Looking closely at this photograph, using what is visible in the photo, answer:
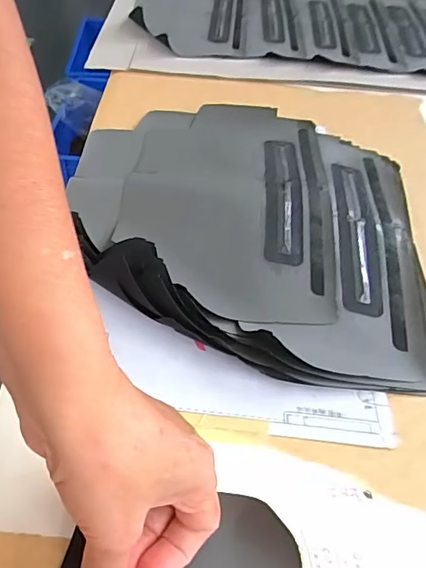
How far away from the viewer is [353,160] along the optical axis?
504mm

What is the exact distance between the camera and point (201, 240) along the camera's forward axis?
0.392 metres

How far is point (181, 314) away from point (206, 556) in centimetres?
14.1

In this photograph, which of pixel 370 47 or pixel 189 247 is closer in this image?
pixel 189 247

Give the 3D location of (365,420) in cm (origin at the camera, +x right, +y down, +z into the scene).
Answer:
(9.1, 8.6, 33.3)

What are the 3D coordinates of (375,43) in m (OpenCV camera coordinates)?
(0.207, -0.324, 0.717)

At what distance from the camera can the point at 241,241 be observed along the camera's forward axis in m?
0.395

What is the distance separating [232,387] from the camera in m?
0.333

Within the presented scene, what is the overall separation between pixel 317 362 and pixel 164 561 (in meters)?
0.162

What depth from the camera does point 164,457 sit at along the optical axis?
0.203 meters

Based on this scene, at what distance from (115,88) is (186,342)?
1.233ft

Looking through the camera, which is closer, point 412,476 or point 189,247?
point 412,476

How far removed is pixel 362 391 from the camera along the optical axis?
0.344 meters

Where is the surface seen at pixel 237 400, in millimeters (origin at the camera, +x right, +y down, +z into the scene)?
(12, 75, 326)

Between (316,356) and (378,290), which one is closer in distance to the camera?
(316,356)

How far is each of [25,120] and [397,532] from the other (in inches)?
11.06

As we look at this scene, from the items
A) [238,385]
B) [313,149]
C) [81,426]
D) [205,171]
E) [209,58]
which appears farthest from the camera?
[209,58]

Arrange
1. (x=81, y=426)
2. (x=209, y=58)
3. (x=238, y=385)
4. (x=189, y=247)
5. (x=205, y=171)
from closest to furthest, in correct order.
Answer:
(x=81, y=426), (x=238, y=385), (x=189, y=247), (x=205, y=171), (x=209, y=58)

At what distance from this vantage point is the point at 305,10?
2.527 feet

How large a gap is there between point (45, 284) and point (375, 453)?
9.45 inches

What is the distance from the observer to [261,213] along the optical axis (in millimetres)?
417

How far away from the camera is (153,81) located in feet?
1.966

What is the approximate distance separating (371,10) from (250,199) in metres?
0.542
